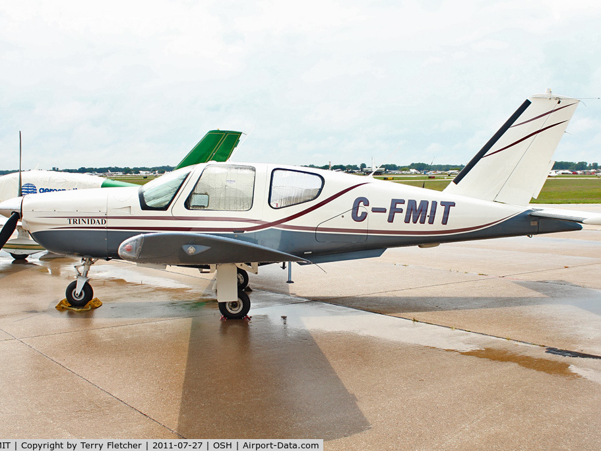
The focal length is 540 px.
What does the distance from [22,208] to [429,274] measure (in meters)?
7.42

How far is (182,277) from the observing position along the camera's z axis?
11.0 meters

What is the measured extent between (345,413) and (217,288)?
10.7 ft

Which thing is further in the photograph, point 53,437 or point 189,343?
point 189,343

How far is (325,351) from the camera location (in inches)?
238

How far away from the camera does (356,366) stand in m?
5.51

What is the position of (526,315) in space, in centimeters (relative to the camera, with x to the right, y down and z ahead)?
(318, 127, 748)

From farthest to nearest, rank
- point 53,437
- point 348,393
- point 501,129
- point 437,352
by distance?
point 501,129, point 437,352, point 348,393, point 53,437

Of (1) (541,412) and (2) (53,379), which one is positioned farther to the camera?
(2) (53,379)

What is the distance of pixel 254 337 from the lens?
21.8 feet

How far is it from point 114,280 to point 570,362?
27.2 feet

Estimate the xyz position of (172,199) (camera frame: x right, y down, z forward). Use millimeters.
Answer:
(-1739, -359, 7373)

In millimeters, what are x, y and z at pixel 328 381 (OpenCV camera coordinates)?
(271, 1481, 5116)

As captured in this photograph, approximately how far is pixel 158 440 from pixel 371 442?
1.54 metres

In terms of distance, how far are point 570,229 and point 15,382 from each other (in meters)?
7.51

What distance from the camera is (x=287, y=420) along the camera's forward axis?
167 inches

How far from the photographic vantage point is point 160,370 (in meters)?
5.42

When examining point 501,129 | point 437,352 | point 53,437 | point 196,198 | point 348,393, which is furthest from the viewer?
point 501,129

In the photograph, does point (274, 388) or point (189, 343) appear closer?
point (274, 388)

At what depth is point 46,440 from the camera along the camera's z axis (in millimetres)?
3917

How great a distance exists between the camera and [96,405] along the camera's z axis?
4539 mm

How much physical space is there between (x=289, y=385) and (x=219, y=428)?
106 cm

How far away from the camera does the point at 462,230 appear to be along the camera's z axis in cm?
799
